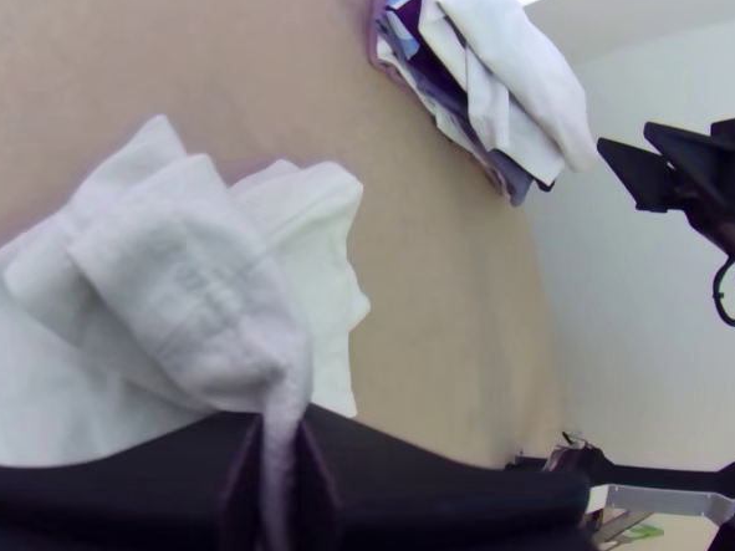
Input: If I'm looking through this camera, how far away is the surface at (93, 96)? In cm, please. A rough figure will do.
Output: The surface at (93, 96) sits about 21 centimetres away.
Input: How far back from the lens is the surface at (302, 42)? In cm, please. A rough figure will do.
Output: Maybe 35 centimetres.
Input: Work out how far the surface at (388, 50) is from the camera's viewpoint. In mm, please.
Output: 409 millimetres or so.
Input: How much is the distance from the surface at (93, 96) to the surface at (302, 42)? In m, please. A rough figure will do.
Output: It's about 0.21 metres.
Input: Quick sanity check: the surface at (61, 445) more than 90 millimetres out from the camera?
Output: Yes
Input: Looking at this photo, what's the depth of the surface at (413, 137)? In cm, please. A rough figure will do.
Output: Estimated at 46 centimetres.
